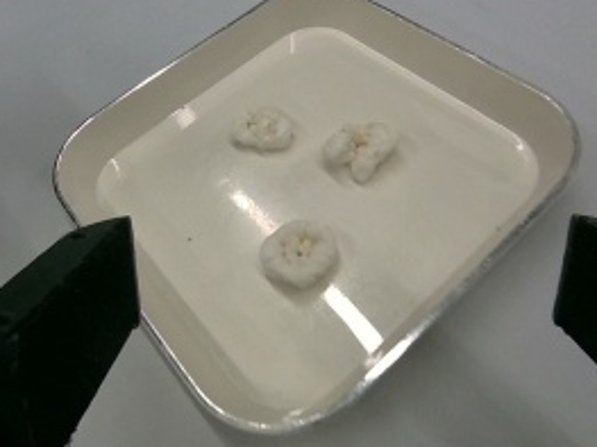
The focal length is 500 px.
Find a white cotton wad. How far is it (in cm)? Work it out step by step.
Position in the image: (300, 252)
Endpoints: (273, 279), (324, 227)
Size in the image = sqrt((324 - 273)^2 + (279 - 227)^2) = 73 px
True size ≈ 2.4 cm
Distance from the camera = focal length * true size / size in the image = 500 * 2.4 / 73 = 16.4 cm
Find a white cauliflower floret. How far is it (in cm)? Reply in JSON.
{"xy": [264, 128], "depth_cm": 19.4}
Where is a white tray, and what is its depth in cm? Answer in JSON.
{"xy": [275, 352], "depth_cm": 15.2}
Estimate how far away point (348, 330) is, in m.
0.152
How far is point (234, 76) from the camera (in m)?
0.225
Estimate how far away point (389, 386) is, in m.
0.144
